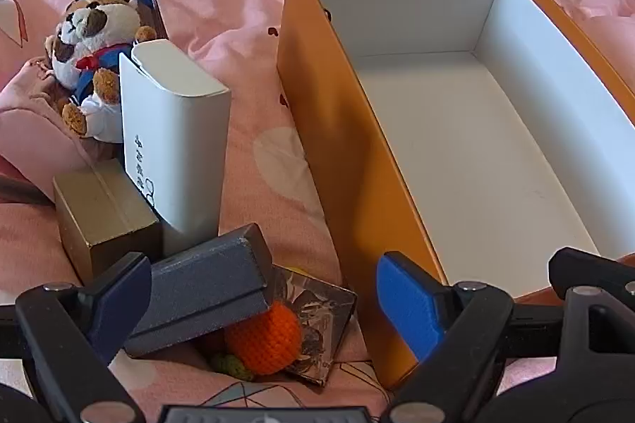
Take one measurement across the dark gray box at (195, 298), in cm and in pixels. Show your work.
Actual span ≈ 3.9 cm
Edges: (177, 254), (209, 333)
Span in the image = sqrt((209 - 177)^2 + (333 - 254)^2) = 85 px
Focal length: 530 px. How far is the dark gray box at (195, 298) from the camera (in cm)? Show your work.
Depth = focal length * actual span / span in the image = 530 * 3.9 / 85 = 24.3 cm
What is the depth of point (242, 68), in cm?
45.1
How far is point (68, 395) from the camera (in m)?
0.064
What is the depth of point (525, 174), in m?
0.416
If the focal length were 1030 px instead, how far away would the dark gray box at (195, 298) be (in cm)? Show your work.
Depth = focal length * actual span / span in the image = 1030 * 3.9 / 85 = 47.3 cm
